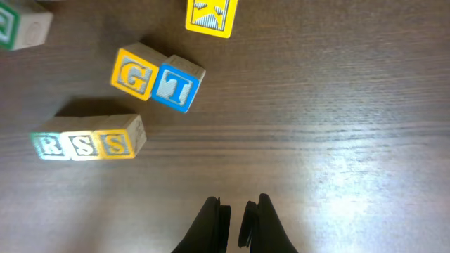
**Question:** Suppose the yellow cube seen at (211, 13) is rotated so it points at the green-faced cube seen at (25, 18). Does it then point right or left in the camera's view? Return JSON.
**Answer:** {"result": "left"}

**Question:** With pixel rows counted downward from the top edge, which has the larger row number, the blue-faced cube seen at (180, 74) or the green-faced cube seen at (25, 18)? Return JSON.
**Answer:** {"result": "the blue-faced cube"}

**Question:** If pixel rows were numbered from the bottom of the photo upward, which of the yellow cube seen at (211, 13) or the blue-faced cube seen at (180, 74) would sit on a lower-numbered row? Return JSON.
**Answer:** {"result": "the blue-faced cube"}

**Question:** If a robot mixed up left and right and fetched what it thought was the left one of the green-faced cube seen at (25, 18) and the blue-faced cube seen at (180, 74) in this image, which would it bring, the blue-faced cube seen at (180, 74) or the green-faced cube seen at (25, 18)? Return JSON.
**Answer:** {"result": "the blue-faced cube"}

